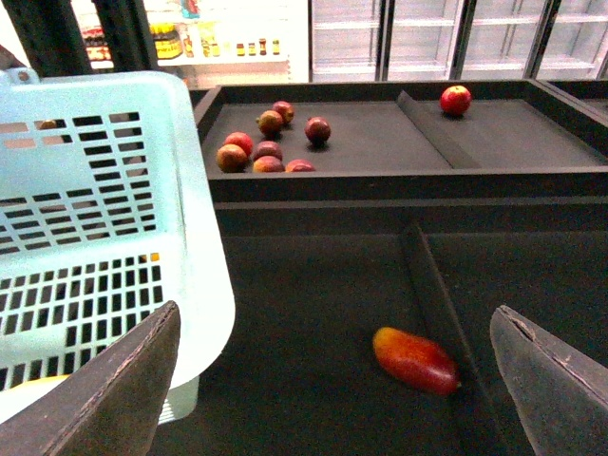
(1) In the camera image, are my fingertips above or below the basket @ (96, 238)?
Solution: below
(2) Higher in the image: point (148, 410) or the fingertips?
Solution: the fingertips
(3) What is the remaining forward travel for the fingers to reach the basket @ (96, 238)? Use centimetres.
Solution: 28.8
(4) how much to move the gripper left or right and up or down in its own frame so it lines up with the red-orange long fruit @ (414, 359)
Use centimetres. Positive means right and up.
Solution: [13.3, -31.4]
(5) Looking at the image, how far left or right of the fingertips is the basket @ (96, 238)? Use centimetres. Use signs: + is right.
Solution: -24.4
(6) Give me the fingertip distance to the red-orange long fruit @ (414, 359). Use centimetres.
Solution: 43.1
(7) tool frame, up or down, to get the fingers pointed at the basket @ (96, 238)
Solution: down
